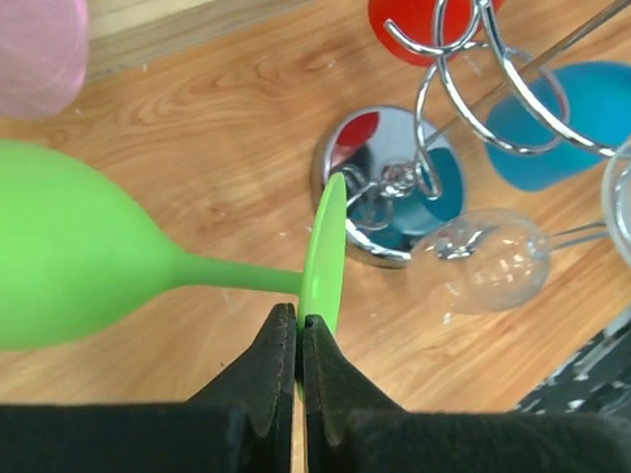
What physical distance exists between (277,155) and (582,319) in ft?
1.111

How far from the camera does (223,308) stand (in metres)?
0.391

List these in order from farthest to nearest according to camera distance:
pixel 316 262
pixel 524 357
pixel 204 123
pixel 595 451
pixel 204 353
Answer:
1. pixel 524 357
2. pixel 204 123
3. pixel 204 353
4. pixel 316 262
5. pixel 595 451

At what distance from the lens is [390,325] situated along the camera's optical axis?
433 mm

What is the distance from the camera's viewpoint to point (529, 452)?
0.032 meters

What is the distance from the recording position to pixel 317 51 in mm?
471

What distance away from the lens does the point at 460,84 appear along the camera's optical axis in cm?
51.9

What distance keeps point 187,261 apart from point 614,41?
2.079ft

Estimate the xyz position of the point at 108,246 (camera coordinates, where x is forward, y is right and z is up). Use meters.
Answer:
(0.166, -0.068, -0.003)

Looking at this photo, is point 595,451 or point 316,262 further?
point 316,262

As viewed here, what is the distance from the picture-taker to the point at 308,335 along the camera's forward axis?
0.120m

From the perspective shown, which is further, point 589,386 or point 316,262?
point 589,386

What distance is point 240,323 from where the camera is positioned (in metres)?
0.392

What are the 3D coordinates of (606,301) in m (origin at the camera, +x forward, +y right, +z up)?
(0.519, 0.295, -0.066)

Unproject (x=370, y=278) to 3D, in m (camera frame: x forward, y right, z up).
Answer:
(0.438, 0.047, -0.036)

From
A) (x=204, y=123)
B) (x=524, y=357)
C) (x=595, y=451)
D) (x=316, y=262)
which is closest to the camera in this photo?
(x=595, y=451)

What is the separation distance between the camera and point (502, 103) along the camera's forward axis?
1.313 ft

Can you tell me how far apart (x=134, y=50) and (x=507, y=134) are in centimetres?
29.0

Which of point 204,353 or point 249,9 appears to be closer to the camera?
point 204,353

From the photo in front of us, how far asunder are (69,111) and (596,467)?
424 mm

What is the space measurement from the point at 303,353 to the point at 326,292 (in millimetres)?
53

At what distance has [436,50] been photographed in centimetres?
27.1

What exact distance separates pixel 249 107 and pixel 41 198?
0.955 ft
